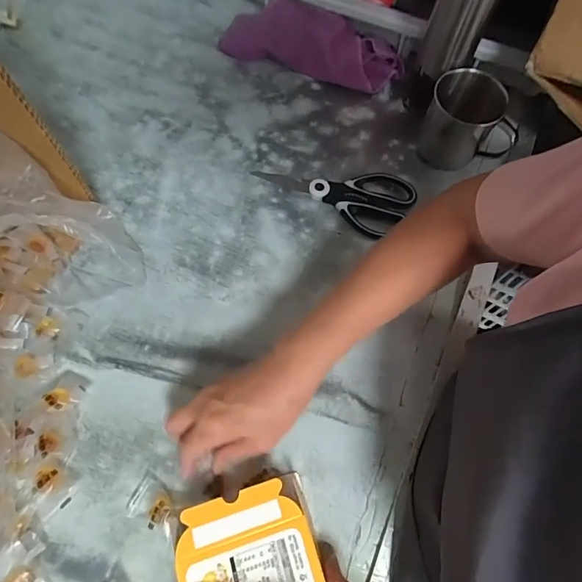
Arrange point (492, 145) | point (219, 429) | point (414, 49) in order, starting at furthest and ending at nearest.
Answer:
point (414, 49)
point (492, 145)
point (219, 429)

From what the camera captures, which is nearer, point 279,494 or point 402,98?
point 279,494

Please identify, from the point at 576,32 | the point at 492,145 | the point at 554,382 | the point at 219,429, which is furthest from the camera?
the point at 492,145

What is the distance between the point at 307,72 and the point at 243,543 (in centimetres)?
60.4

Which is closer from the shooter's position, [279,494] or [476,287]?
[279,494]

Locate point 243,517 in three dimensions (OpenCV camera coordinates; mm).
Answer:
(-38, 183, 335)

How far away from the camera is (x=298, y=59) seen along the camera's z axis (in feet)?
1.965

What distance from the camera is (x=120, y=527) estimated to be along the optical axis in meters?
0.360

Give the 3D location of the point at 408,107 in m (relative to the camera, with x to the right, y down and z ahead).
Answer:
(0.157, -0.245, 0.555)

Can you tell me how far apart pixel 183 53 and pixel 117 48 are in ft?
0.322

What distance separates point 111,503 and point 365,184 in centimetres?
42.3

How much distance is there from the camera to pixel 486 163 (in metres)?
0.506

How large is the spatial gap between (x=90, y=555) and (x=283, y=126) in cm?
50.9

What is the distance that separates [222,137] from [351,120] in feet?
0.567

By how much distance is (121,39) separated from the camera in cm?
62.4

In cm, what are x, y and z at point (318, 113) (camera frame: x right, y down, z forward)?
(3.8, -24.3, 56.7)

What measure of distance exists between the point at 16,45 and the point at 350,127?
49.5 centimetres

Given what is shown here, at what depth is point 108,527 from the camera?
1.180ft

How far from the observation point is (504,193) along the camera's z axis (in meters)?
0.304

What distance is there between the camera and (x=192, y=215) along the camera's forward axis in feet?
1.600

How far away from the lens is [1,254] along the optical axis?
0.434 meters

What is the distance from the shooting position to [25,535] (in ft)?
1.129

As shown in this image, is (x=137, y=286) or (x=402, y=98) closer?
(x=137, y=286)
